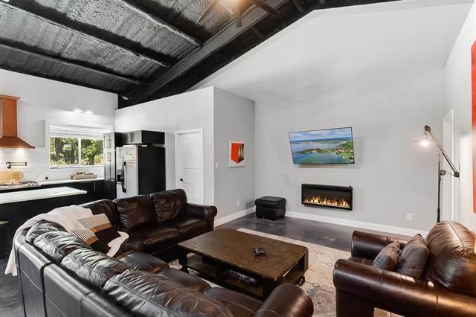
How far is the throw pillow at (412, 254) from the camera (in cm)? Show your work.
Opposite edges: (420, 235), (407, 276)
Actual span ≈ 31.7 cm
Span in pixels = sqrt((420 - 407)^2 + (276 - 235)^2) = 43 px
Focal length ≈ 220 px
Depth = focal length * actual span / span in pixels = 220 * 31.7 / 43 = 162.2 cm
